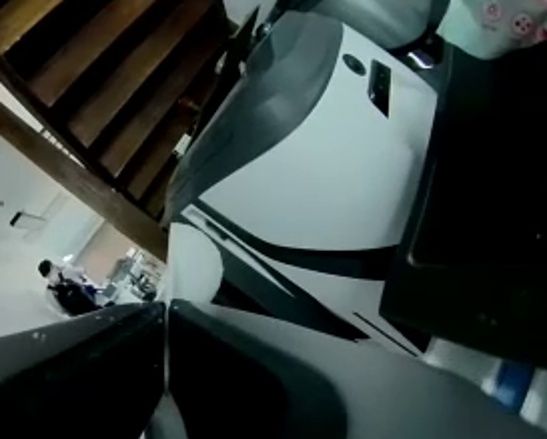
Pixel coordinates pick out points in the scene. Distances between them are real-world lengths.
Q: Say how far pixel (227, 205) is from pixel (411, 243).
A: 0.350 m
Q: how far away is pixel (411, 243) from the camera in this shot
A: 0.315 m
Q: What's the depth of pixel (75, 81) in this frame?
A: 0.894 m
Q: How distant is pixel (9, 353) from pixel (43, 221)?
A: 4.679 m
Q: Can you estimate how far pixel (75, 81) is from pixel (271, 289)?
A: 1.017 m
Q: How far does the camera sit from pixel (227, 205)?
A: 0.579 m
